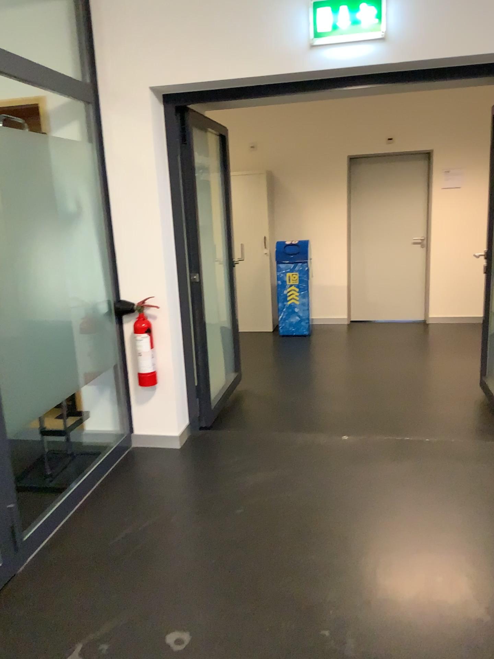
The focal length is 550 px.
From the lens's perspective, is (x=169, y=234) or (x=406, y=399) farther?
(x=406, y=399)

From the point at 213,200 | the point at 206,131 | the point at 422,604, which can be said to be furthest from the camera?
the point at 213,200

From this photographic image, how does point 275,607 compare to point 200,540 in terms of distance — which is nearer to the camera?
point 275,607

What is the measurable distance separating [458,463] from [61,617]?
2077mm

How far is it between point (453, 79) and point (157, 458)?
2.74 meters

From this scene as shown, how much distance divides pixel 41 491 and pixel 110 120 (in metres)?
1.98

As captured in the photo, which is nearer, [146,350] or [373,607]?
[373,607]

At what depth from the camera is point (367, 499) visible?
2.63 metres

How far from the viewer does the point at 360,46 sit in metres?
2.64

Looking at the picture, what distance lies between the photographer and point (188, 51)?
2826mm

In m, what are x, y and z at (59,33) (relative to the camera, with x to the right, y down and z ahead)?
(-1.02, -1.57, 2.98)

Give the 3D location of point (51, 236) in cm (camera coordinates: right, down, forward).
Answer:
(-93, -41, 263)

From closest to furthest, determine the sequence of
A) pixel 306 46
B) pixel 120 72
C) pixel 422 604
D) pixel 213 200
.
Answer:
pixel 422 604 < pixel 306 46 < pixel 120 72 < pixel 213 200

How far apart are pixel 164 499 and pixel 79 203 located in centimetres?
170

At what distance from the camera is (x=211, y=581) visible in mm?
2115

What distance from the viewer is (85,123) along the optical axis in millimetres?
3006

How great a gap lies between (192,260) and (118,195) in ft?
1.99

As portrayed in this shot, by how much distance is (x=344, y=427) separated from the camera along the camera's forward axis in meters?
3.55

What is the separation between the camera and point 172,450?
330cm

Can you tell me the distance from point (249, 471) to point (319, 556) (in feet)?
2.72

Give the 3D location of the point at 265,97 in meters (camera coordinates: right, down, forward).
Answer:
(0.11, -1.31, 3.19)

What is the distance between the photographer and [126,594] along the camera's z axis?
6.80ft

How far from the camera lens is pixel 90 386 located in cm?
334
